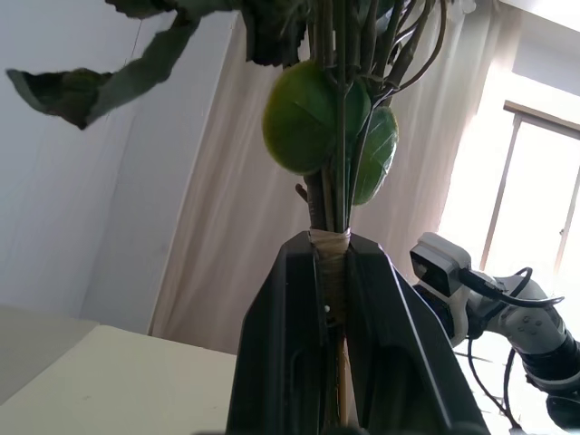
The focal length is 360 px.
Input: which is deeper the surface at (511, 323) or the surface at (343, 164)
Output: surface at (511, 323)
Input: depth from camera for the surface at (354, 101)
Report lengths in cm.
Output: 8.6
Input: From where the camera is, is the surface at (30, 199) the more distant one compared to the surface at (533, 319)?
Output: Yes
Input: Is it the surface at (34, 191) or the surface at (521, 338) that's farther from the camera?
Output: surface at (34, 191)
